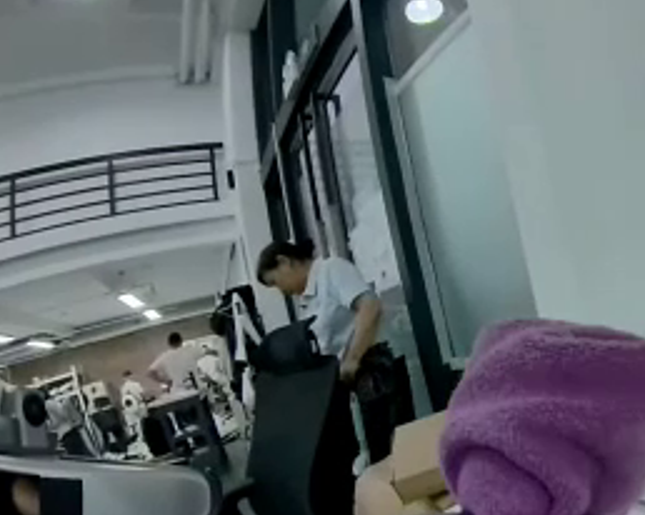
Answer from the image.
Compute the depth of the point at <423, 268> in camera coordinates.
159.2 centimeters.
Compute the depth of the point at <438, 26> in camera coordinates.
142.9 centimeters.
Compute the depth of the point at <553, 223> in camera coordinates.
52.9 centimeters.
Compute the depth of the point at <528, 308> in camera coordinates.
105.0 centimeters.
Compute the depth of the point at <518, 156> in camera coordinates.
58.7 centimeters.
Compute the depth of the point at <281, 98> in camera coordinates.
351.0 centimeters.
